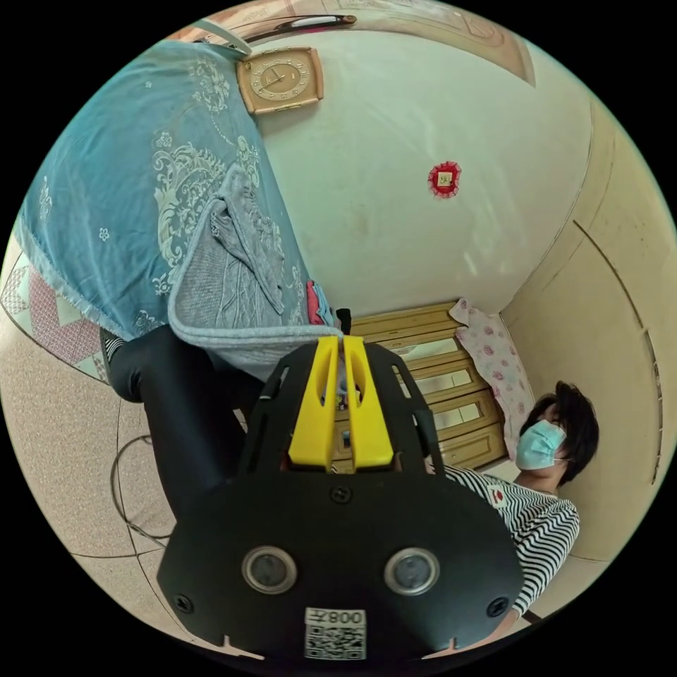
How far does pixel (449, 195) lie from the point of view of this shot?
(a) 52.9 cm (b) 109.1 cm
b
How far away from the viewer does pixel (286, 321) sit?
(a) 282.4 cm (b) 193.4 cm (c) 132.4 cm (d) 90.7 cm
d
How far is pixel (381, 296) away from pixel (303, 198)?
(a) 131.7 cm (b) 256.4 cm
a
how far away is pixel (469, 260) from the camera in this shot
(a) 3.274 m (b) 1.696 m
b
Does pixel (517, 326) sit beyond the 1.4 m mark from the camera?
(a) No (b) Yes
b
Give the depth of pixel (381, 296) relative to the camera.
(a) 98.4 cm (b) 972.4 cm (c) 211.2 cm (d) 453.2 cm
c
